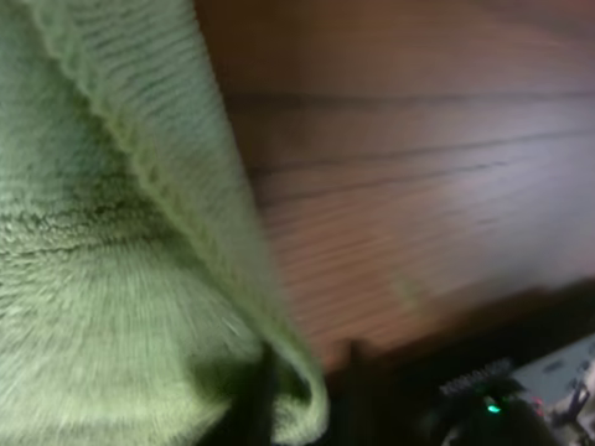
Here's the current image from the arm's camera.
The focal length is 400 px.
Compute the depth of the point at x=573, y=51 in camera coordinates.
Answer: Looking through the camera, the point at x=573, y=51 is about 0.141m away.
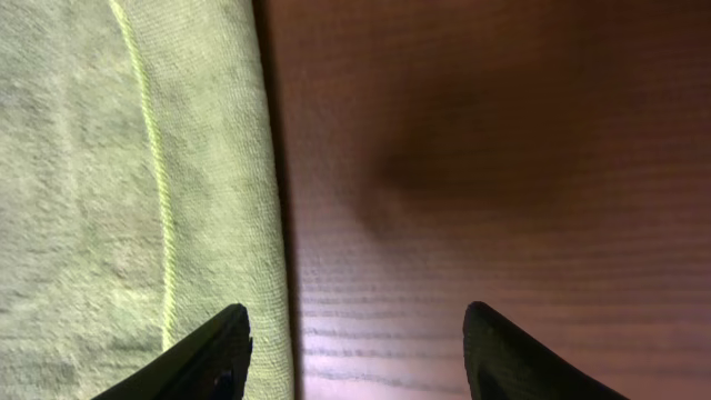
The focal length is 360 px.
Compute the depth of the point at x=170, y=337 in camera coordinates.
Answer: Looking through the camera, the point at x=170, y=337 is about 0.159m away.
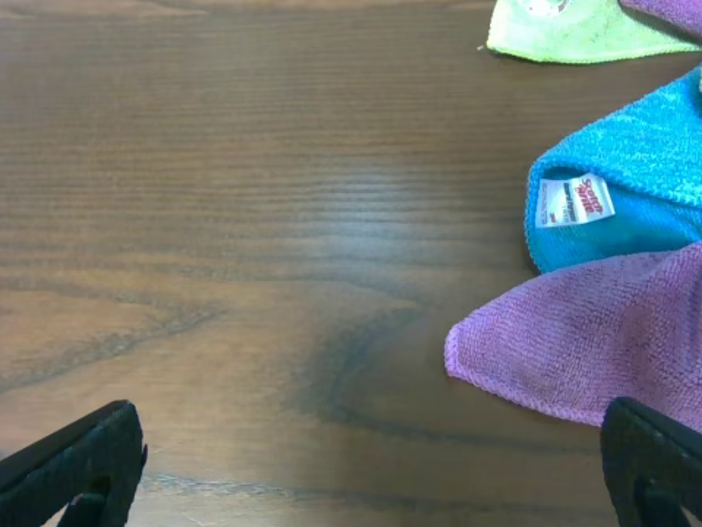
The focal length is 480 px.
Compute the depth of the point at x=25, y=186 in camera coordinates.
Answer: Looking through the camera, the point at x=25, y=186 is about 0.222m away.
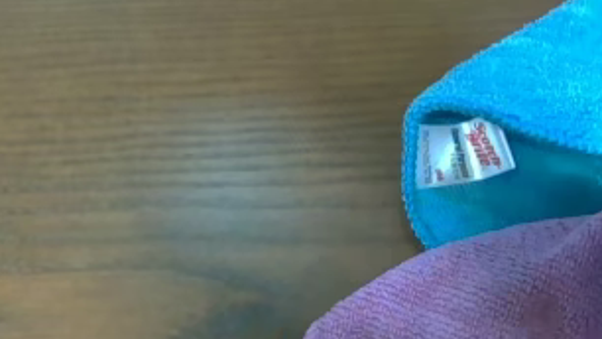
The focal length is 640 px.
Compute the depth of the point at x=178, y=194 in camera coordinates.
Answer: Looking through the camera, the point at x=178, y=194 is about 0.205m away.
